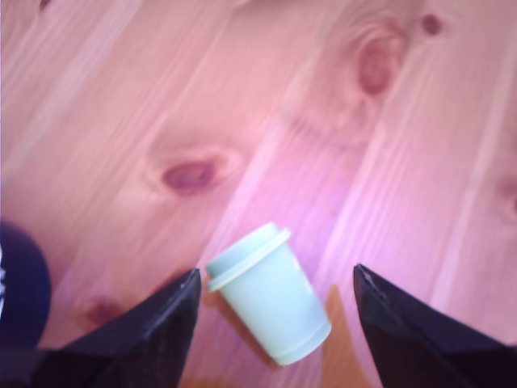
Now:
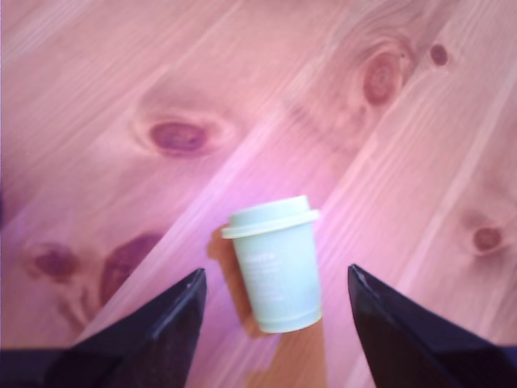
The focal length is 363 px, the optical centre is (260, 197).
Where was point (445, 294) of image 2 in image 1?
[495, 271]
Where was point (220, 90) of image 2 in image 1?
[218, 121]
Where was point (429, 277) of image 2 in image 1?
[473, 256]
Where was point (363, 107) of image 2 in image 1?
[362, 101]
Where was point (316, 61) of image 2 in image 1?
[305, 69]
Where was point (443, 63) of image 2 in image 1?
[438, 31]
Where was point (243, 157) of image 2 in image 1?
[253, 179]
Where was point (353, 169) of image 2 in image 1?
[365, 163]
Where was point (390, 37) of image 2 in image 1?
[375, 23]
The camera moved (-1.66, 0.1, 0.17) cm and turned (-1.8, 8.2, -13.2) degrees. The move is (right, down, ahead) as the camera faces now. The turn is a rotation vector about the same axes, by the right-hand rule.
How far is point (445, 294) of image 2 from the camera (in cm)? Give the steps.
Same point in image 1: (495, 271)
Lens distortion: small
Without the rotation = (495, 271) rotated by (1.8, -8.2, 13.2) degrees = (407, 296)
Disparity in x = 407 − 445 = -38 px
Pixels from centre = 407 − 260 = 147 px
Depth = (focal length × move right − pixels from centre × move ahead) ÷ disparity = (363 × (-1.66) − 147 × 0.17) ÷ (-38) = (-602.58 − 24.99) ÷ (-38) = -627.57 ÷ (-38) = 16.5 cm
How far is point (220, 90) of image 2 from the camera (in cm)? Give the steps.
Same point in image 1: (218, 121)
Lens distortion: small
Without the rotation = (218, 121) rotated by (1.8, -8.2, 13.2) degrees = (185, 93)
Disparity in x = 185 − 220 = -35 px
Pixels from centre = 185 − 260 = -75 px
Depth = (focal length × move right − pixels from centre × move ahead) ÷ disparity = (363 × (-1.66) − (-75) × 0.17) ÷ (-35) = (-602.58 − (-12.75)) ÷ (-35) = -589.83 ÷ (-35) = 16.9 cm
